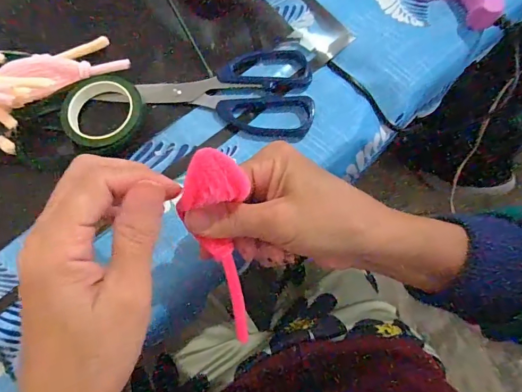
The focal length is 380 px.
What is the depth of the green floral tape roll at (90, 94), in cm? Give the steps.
Edge pixels: (59, 113), (143, 113)
True size ~ 6.3 cm
Size in pixels = 143 - 59 = 84 px
Depth = focal length * true size / size in pixels = 380 * 6.3 / 84 = 28.5 cm
